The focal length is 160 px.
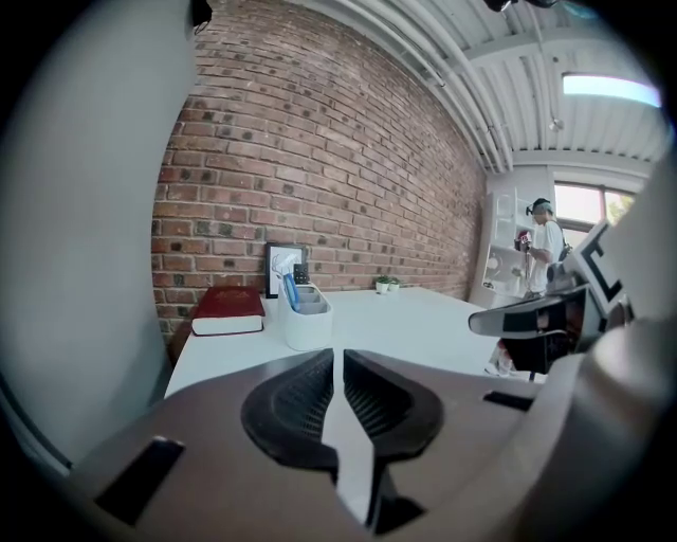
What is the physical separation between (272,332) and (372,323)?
0.293 m

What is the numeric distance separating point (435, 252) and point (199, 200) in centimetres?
149.7

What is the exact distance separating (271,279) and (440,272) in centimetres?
141.7

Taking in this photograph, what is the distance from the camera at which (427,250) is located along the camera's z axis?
1130 millimetres

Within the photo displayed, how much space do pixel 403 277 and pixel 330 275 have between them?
559 millimetres

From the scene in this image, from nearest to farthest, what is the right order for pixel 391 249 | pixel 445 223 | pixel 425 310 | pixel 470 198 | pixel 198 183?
pixel 198 183, pixel 425 310, pixel 391 249, pixel 445 223, pixel 470 198

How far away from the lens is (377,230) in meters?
0.823

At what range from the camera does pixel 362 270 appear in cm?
82.5

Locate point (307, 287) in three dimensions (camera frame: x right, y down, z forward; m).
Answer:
(-0.082, 0.045, 0.420)

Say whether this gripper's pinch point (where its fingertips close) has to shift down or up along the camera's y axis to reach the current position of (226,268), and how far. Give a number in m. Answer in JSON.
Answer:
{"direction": "up", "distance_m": 0.062}

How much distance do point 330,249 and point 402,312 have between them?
40.2 cm

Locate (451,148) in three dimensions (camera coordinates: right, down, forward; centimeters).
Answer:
(108.7, -117.4, 112.0)

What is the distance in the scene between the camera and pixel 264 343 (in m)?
0.306

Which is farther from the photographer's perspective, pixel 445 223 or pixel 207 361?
pixel 445 223

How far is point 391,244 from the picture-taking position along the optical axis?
0.903m

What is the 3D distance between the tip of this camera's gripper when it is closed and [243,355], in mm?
263

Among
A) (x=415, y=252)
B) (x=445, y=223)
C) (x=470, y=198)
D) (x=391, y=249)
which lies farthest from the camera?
(x=470, y=198)

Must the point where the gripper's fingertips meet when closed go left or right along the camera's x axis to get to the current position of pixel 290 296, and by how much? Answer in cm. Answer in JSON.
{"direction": "left", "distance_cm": 9.9}

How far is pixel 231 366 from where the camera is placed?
22.3 centimetres

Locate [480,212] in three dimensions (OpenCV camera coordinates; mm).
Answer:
(2100, -861, 1812)

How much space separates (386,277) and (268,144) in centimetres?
82.5

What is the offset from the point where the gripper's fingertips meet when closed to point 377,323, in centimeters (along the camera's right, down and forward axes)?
(11.4, 11.1, 36.6)

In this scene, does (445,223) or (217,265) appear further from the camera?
(445,223)

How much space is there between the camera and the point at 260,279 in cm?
57.6

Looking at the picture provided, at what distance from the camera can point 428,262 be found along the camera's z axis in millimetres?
1173

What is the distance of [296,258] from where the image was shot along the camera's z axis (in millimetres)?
611

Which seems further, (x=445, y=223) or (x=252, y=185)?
(x=445, y=223)
